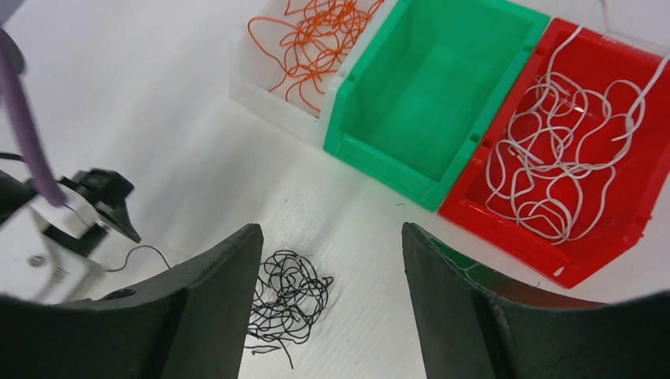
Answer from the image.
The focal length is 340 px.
<question>Who's farther from the camera here, the empty green bin near (x=426, y=95) or the red bin near (x=633, y=213)?</question>
<answer>empty green bin</answer>
<question>How far away from the viewer does the spot at (x=611, y=48) sit? Report lengths in cm.</question>
<answer>26.1</answer>
<question>What is the Euclidean distance between the red bin near (x=633, y=213) and the empty green bin near (x=426, y=95)? Report lengths in cm.</question>
<answer>20.2</answer>
<question>20 centimetres — is the spot at (x=314, y=36) closer than that to the camera? Return a boolean.</question>
<answer>false</answer>
<question>From the camera, how far is the spot at (x=282, y=133)? Report lengths in cm.</question>
<answer>37.5</answer>
<question>how far away is the spot at (x=474, y=252) from the camera in this shot
Report lengths in cm.</question>
<answer>31.6</answer>
<question>Let me know whether the spot at (x=150, y=133) is farther from the camera than 90 centimetres. Return a boolean.</question>
<answer>false</answer>
<question>What's the spatial distance between the spot at (x=150, y=133) and the spot at (x=611, y=48)? Report lengths in cm.</question>
<answer>45.5</answer>
